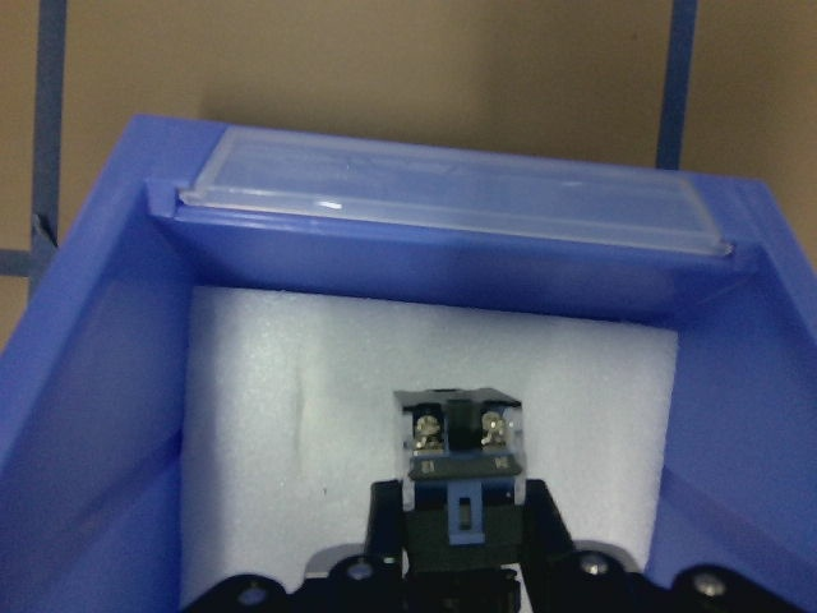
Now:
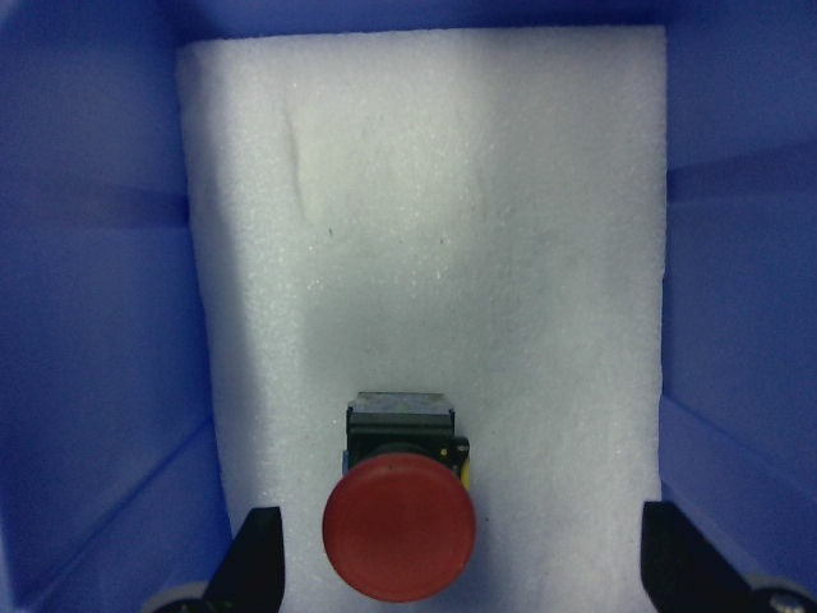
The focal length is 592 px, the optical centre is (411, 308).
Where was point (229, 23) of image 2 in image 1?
[253, 276]
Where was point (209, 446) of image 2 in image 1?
out of view
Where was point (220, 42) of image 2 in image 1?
[239, 292]
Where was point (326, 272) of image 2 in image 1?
[313, 530]
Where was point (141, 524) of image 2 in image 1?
out of view
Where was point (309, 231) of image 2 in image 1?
[303, 488]
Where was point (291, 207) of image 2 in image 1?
[288, 462]
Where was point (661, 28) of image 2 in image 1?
[673, 337]
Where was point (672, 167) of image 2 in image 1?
[666, 472]
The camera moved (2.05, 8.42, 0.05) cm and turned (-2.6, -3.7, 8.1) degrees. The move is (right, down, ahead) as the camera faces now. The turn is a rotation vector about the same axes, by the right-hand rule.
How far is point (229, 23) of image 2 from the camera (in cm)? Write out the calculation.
Same point in image 1: (253, 276)
Lens distortion: small
With the camera's turn undone = (253, 276) rotated by (2.6, 3.7, -8.1) degrees = (288, 269)
Parallax in y = 269 - 23 = 246 px
Pixels from centre = 269 - 308 = -39 px
Depth = (focal length * move down - pixels from centre * move ahead) / parallax = (592 * 8.42 - (-39) * 0.05) / 246 = (4984.64 - (-1.95)) / 246 = 4986.59 / 246 = 20.3 cm
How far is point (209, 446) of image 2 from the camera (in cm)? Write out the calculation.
Same point in image 1: out of view, so can't triangulate
Estimated depth ≈ 21.7 cm
